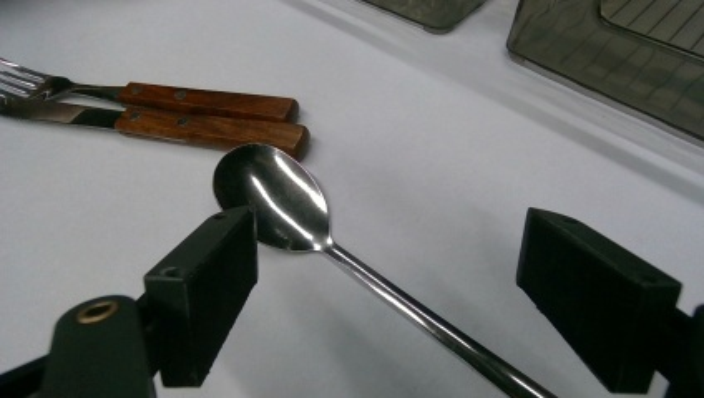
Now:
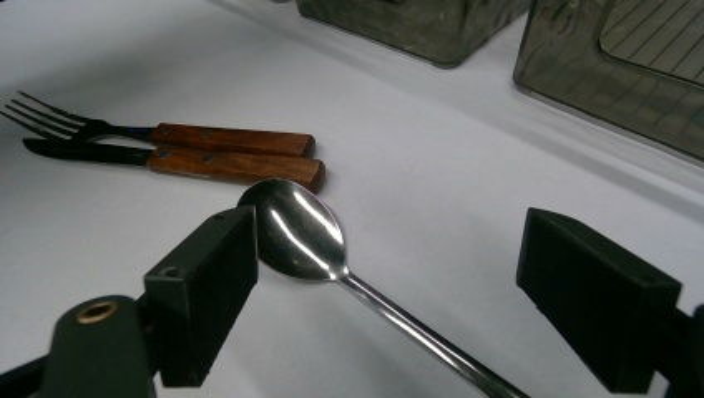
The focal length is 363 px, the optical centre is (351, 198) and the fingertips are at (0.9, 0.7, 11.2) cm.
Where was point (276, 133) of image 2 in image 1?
[257, 96]
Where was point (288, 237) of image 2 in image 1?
[269, 206]
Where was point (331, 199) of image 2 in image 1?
[315, 167]
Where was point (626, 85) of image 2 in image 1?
[622, 55]
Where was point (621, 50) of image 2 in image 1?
[621, 16]
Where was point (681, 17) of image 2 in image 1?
out of view
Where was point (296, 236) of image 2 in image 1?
[278, 204]
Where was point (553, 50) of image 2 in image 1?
[550, 16]
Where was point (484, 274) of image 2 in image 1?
[473, 246]
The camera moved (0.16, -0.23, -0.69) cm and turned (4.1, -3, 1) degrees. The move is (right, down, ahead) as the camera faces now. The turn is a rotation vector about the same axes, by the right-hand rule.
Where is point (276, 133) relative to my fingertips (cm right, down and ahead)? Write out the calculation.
Match in image 1: (257, 96)
Lens distortion: small
With the camera's turn undone = (257, 96) rotated by (-4.1, 3, -1) degrees = (277, 126)
Disparity in y = 126 − 133 = -7 px, too small to triangulate
Depth by eye ≈ 18.4 cm
Right of the camera = (x − centre x) × depth ÷ focal length = (276 − 351) × 18.4 ÷ 363 = -3.8 cm
Down from the camera = (y − centre y) × depth ÷ focal length = (133 − 198) × 18.4 ÷ 363 = -3.3 cm
Offset = (right, down, depth) − fingertips = (-3.8, -3.3, 18.4) − (0.9, 0.7, 11.2) = (-4.7, -4.0, 7.2) cm
Is that point where the fingertips would close? no
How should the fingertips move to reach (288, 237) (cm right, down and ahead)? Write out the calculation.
Match in image 1: (269, 206)
Lens distortion: small
With the camera's turn undone = (269, 206) rotated by (-4.1, 3, -1) degrees = (289, 233)
Disparity in y = 233 − 237 = -4 px, too small to triangulate
Depth by eye ≈ 14.4 cm
Right of the camera = (x − centre x) × depth ÷ focal length = (288 − 351) × 14.4 ÷ 363 = -2.5 cm
Down from the camera = (y − centre y) × depth ÷ focal length = (237 − 198) × 14.4 ÷ 363 = 1.5 cm
Offset = (right, down, depth) − fingertips = (-2.5, 1.5, 14.4) − (0.9, 0.7, 11.2) = (-3.4, 0.8, 3.2) cm
Is that point where the fingertips would close? no
